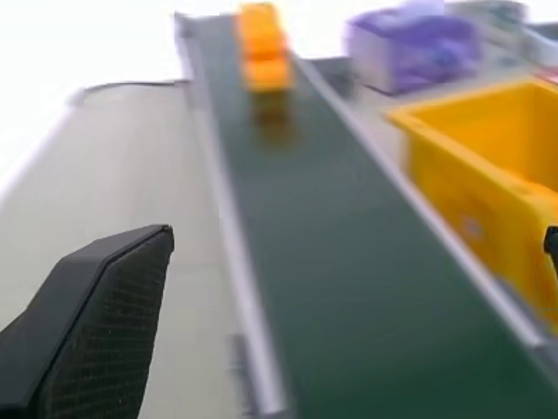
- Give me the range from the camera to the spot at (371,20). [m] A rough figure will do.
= 0.58
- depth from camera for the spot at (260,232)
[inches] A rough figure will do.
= 9
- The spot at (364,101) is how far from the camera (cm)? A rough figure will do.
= 56
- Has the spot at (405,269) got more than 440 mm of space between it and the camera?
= No.
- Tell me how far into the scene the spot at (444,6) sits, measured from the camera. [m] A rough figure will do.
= 0.59
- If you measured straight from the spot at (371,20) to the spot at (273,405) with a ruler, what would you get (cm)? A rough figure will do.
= 50
